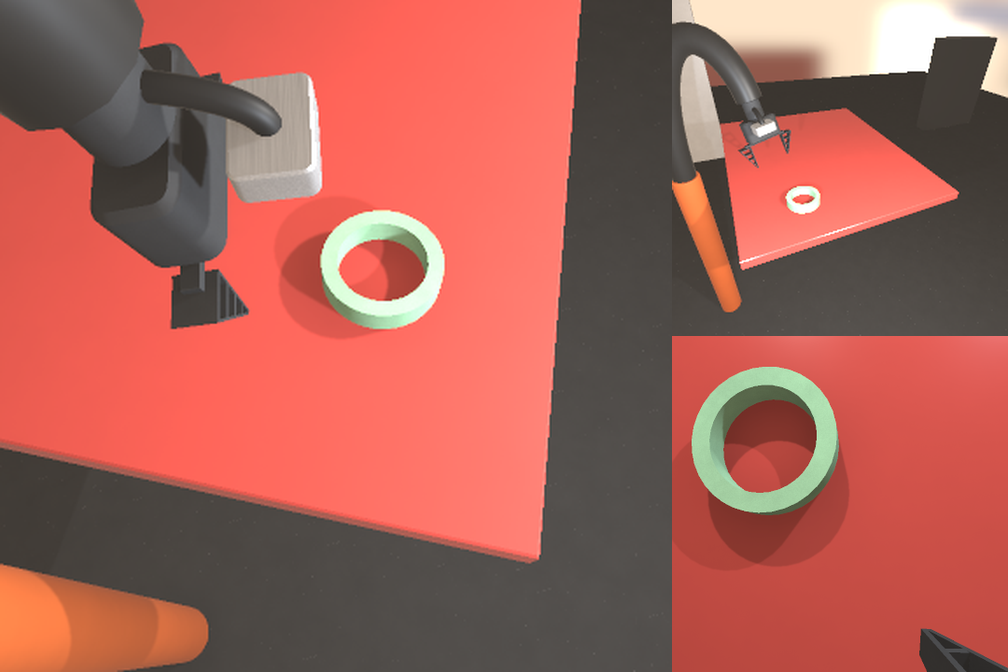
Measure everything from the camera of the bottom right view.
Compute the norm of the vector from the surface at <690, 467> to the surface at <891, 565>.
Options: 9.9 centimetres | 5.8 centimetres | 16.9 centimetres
16.9 centimetres
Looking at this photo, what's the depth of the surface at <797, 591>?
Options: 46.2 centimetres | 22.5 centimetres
22.5 centimetres
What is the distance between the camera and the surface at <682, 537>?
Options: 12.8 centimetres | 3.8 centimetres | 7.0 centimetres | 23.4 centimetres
23.4 centimetres
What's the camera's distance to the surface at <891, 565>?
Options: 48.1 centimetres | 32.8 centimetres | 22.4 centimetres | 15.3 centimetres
22.4 centimetres
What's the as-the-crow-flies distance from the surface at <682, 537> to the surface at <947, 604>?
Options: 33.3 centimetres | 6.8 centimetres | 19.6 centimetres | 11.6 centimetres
19.6 centimetres
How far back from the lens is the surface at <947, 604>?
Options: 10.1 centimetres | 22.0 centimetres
22.0 centimetres
